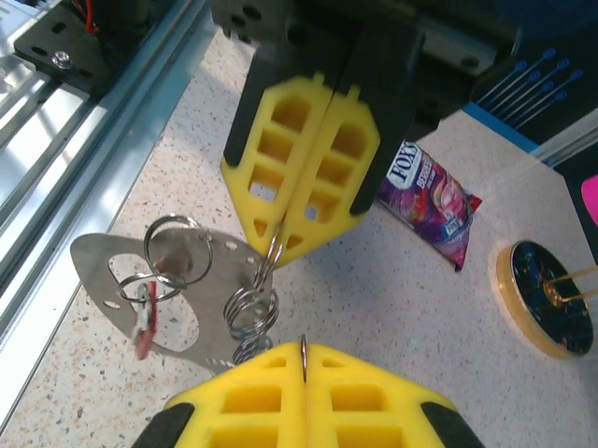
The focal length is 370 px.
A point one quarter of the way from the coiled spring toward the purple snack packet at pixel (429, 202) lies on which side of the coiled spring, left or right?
right
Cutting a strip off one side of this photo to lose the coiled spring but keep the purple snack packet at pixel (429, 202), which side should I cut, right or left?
left
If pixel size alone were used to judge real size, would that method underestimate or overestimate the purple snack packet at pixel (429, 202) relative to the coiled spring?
underestimate
